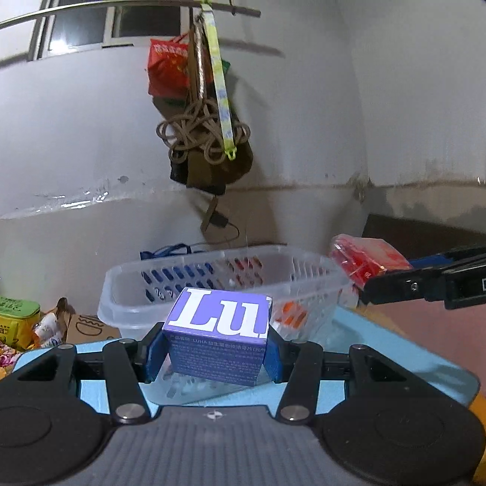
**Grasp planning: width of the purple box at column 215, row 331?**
50 millimeters

